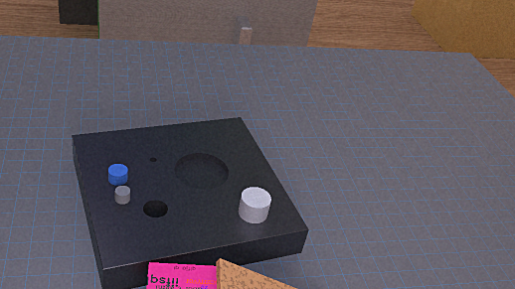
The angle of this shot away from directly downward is 53 degrees.
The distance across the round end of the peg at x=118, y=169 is 1.7 cm.
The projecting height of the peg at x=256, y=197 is 1.9 cm.
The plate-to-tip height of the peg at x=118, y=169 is 1.1 cm.
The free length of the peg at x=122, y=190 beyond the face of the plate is 1.0 cm.
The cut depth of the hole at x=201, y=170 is 0.8 cm.
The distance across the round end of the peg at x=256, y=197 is 2.6 cm.
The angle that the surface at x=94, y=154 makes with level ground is 0 degrees.
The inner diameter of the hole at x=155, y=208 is 2.2 cm.
